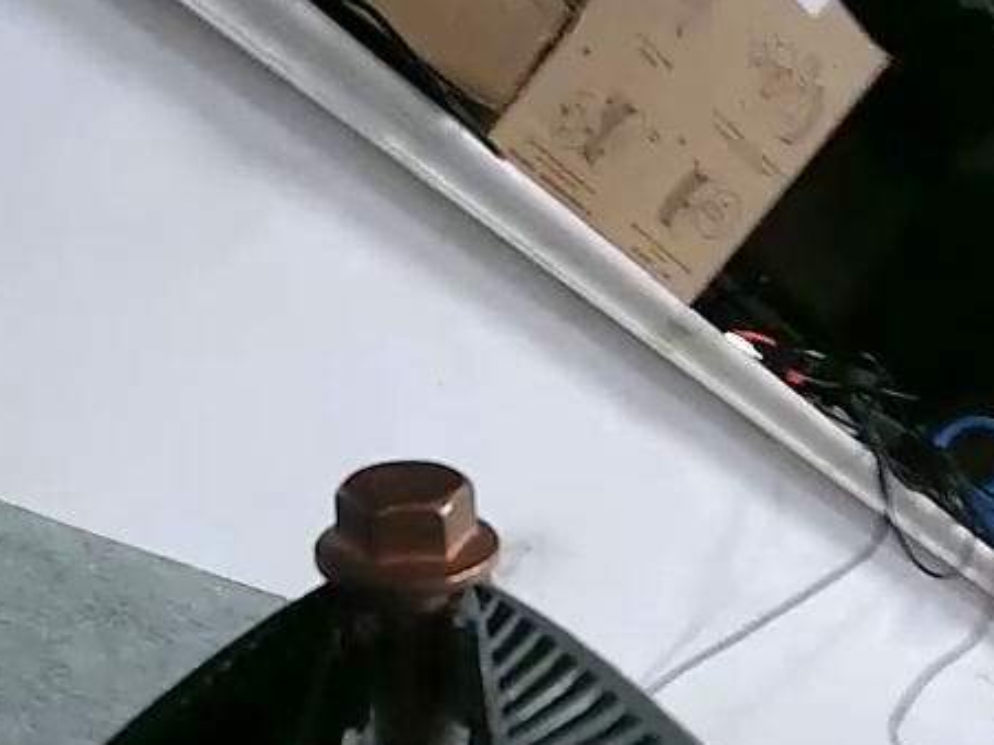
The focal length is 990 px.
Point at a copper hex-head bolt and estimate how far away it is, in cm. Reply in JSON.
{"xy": [406, 534], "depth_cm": 11.9}
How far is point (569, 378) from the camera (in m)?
0.602
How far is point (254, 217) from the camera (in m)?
0.472
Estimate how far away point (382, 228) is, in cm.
50.6
